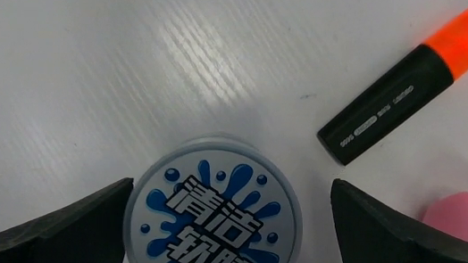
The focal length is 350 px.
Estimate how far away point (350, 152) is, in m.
0.181
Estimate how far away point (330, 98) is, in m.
0.190
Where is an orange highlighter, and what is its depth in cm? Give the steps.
Pixel: (438, 62)
Opposite edges: (393, 66), (423, 104)
Apparent size = √((423 − 393)² + (104 − 66)²) = 48 px
True size ≈ 2.5 cm
Depth = focal length × true size ÷ apparent size = 350 × 2.5 ÷ 48 = 18.2 cm
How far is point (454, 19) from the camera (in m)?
0.184
